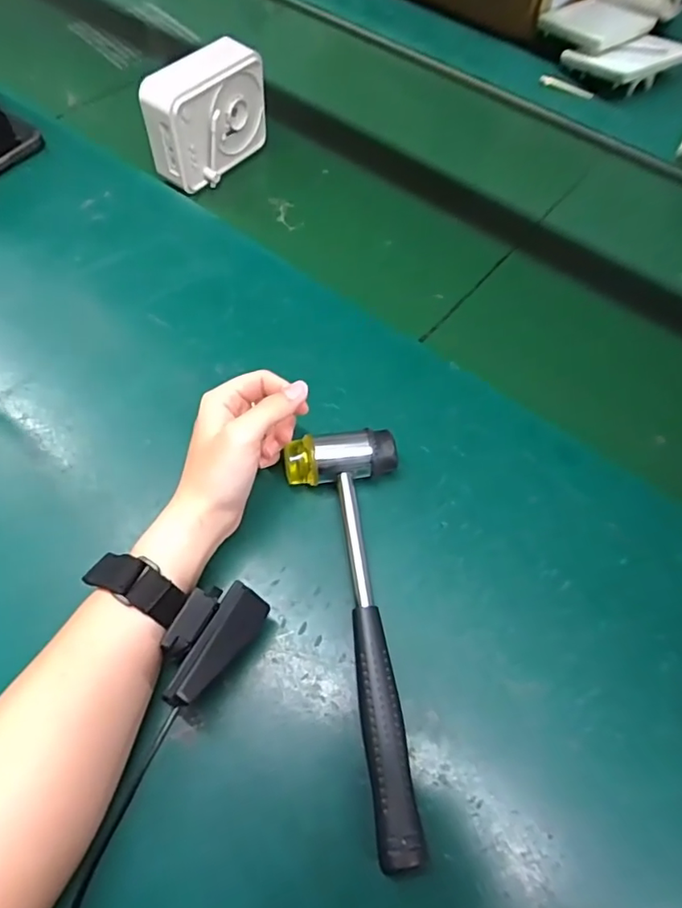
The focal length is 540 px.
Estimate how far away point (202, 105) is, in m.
0.508
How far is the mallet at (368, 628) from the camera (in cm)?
33.5
